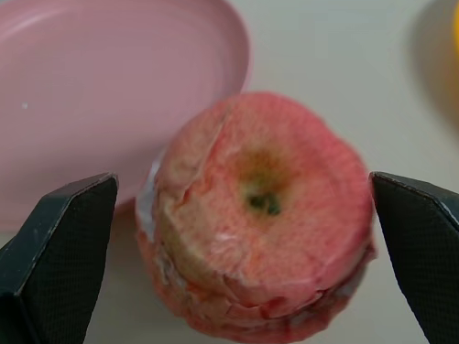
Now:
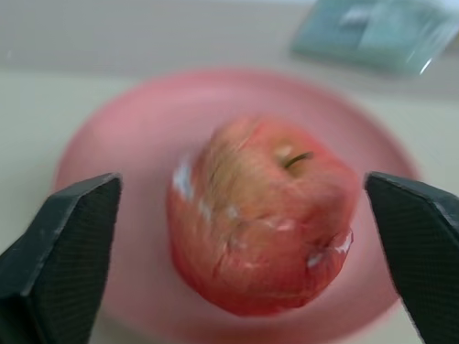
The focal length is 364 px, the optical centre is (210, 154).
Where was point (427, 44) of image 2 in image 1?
out of view
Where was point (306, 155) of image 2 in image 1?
moved
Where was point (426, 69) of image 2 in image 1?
out of view
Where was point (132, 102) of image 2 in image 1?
out of view
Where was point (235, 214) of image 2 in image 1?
moved
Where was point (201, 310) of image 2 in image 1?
hidden
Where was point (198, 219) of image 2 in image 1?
moved
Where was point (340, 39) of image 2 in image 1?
out of view
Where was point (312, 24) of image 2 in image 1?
out of view
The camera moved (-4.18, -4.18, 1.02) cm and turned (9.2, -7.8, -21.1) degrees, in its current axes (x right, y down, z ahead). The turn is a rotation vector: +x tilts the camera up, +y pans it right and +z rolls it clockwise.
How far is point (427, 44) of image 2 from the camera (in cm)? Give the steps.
Same point in image 1: out of view, so can't triangulate
Depth ~ 32.9 cm
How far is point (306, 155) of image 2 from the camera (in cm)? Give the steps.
Same point in image 1: it moved, so can't triangulate
Depth ~ 14.0 cm
